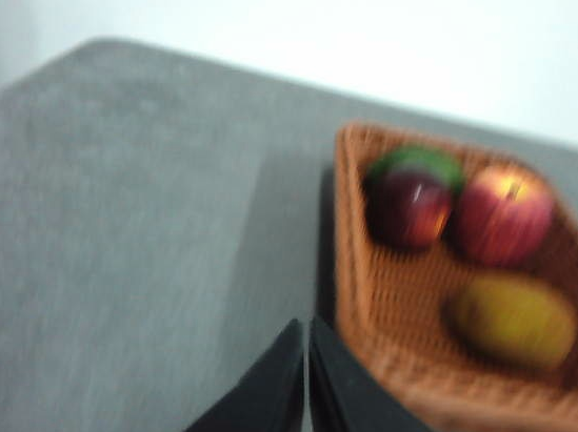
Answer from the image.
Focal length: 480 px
depth at the dark purple-red fruit at (410, 210) (centimeters): 35
the dark purple-red fruit at (410, 210)–the red apple at (504, 217) distance (centimeters): 7
camera depth of the golden fruit at (512, 322) (centimeters): 26
nearer item, the desk at (121, 261) vs the wicker basket at (383, 355): wicker basket
real distance the wicker basket at (383, 355) to the surface at (300, 407) (centimeters): 12
larger camera distance the surface at (254, 313) or the red apple at (504, 217): red apple at (504, 217)
